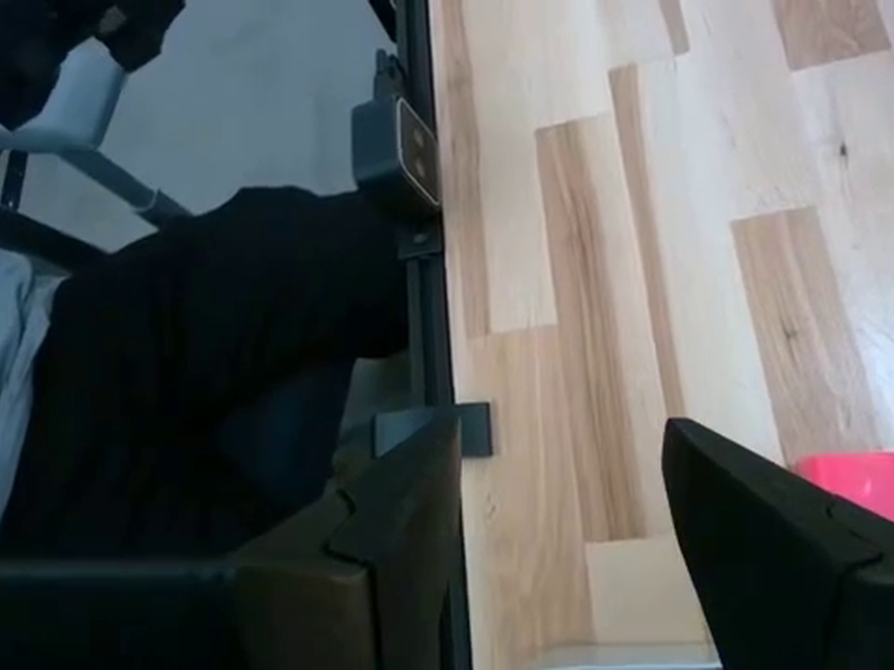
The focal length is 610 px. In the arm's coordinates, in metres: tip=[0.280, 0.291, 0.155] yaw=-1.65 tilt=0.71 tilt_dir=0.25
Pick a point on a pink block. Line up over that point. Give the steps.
Pink block: pixel (865, 477)
Going straight down, the gripper lands at: (634, 494)
Offset right in the image: about 0.082 m
Offset up in the image: about 0.003 m
Image right, in the arm's axes = (cos(yaw), sin(yaw)) = (cos(-1.65), sin(-1.65)) = (-0.079, -0.997)
Image up, in the arm's axes = (-sin(yaw), cos(yaw)) = (0.997, -0.079)
Move = offset right * image right + offset up * image up = 0.082 * (-0.079, -0.997) + 0.003 * (0.997, -0.079) = (-0.003, -0.082) m
Goal = tip + move = (0.280, 0.291) + (-0.003, -0.082) = (0.277, 0.209) m
Distance to move = sqrt((-0.003)^2 + (-0.082)^2) = 0.082 m
Lined up to begin with (within 0.02 m)? 0.082 >= 0.02, so no
